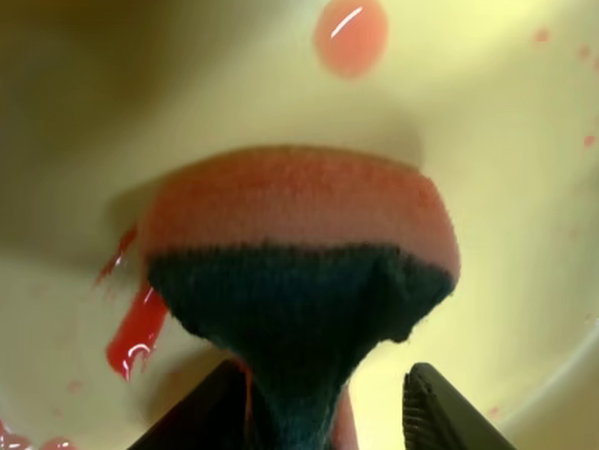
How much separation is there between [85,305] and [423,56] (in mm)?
76

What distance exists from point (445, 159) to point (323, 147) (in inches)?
1.00

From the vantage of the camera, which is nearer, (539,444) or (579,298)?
(579,298)

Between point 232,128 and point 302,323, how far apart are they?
0.034 metres

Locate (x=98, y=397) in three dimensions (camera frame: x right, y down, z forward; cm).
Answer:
(-4.3, 3.7, 10.6)

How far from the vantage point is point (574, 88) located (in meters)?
0.089

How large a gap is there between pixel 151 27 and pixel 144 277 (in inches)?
1.78

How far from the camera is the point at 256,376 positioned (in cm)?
8.0

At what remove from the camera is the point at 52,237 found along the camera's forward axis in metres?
0.082

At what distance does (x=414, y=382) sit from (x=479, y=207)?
40mm

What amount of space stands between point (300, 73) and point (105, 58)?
2.9 cm

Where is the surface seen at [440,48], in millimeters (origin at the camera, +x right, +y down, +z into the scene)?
(24, -30, 80)

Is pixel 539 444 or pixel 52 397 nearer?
pixel 52 397

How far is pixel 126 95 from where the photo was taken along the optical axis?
0.071m

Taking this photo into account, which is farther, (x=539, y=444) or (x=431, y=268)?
(x=539, y=444)

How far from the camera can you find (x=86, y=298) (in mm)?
91

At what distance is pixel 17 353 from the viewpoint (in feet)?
0.307

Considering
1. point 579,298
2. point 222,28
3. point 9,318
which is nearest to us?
point 222,28

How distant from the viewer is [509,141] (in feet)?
0.306

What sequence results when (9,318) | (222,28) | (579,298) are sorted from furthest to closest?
(579,298)
(9,318)
(222,28)

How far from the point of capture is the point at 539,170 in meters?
0.099

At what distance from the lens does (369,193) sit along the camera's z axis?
8.7 centimetres

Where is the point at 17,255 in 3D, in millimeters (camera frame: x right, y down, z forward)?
(-46, 5, 81)
